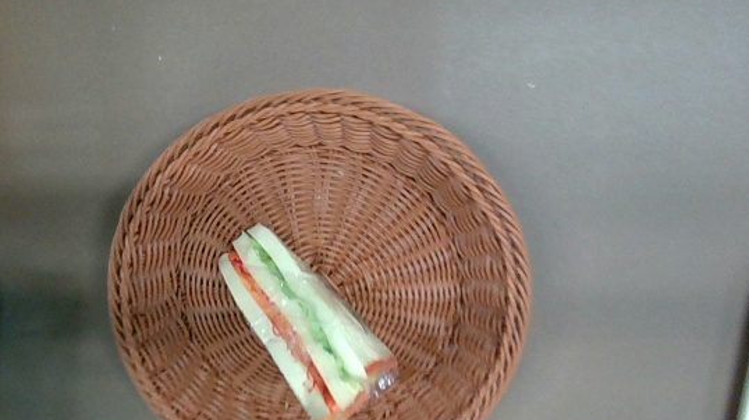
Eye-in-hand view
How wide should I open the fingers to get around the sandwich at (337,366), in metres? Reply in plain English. The true width of the sandwich at (337,366) is 0.058 metres.
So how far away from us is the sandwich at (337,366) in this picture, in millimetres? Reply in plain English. The sandwich at (337,366) appears at a camera distance of 320 millimetres.
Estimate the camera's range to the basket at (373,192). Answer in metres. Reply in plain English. The estimated depth of the basket at (373,192) from the camera is 0.390 metres.
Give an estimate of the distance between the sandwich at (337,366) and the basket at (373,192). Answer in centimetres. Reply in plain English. The distance from the sandwich at (337,366) to the basket at (373,192) is 13.5 centimetres.
